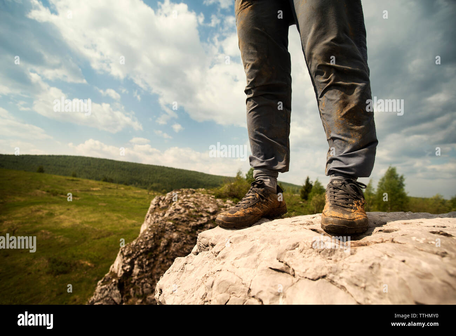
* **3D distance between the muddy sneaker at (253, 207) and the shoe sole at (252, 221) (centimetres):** 4.4
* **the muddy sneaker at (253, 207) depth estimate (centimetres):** 66.7
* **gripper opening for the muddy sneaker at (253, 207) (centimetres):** 9.0
